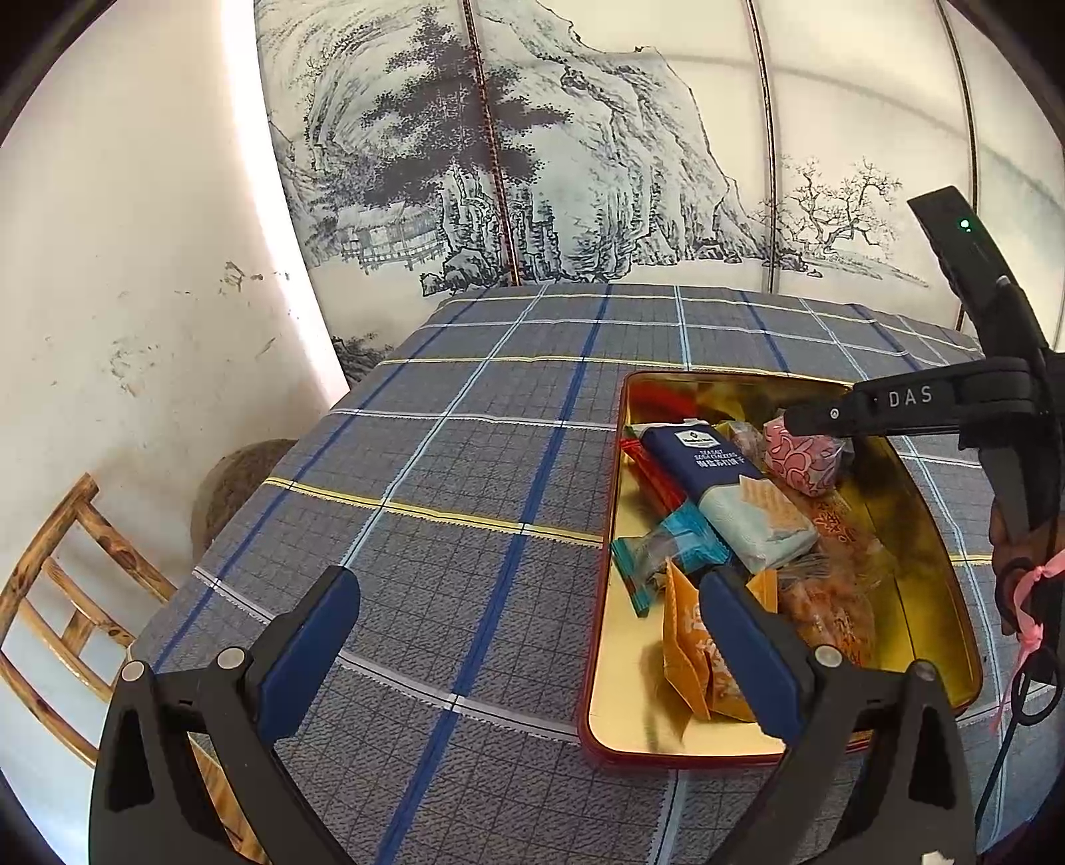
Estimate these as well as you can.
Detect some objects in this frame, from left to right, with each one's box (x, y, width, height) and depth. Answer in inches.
- brown round stool: [190, 439, 106, 123], 27.8 in
- clear plastic snack packet: [610, 500, 122, 117], 7.3 in
- red snack packet: [620, 438, 67, 81], 9.4 in
- clear plastic snack packet: [632, 420, 185, 154], 6.6 in
- orange snack packet: [663, 562, 115, 161], 5.1 in
- clear plastic snack packet: [715, 420, 52, 52], 9.4 in
- clear plastic snack packet: [777, 480, 121, 113], 6.7 in
- clear plastic snack packet: [779, 553, 96, 114], 5.5 in

